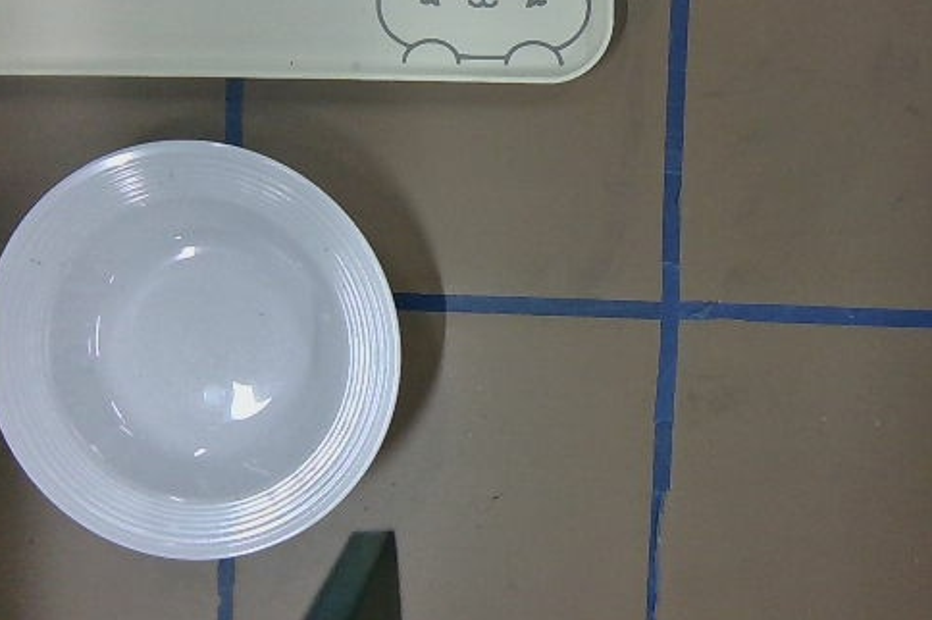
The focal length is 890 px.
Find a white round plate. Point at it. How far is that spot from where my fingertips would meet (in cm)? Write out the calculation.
Where the fingertips would meet: at (665, 548), depth ≈ 16.0 cm
White round plate: at (37, 341), depth ≈ 47.8 cm
Ahead = object depth - fingertip depth = 47.8 - 16.0 = 31.8 cm
Right of the fingertips ≈ -31.2 cm
Down from the fingertips ≈ 0.4 cm
Total distance = sqrt(ahead^2 + right^2 + down^2) = sqrt(31.8^2 + (-31.2)^2 + 0.4^2) = 44.6 cm
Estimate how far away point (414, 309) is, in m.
0.50
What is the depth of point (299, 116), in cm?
49.6
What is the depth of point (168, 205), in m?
0.47
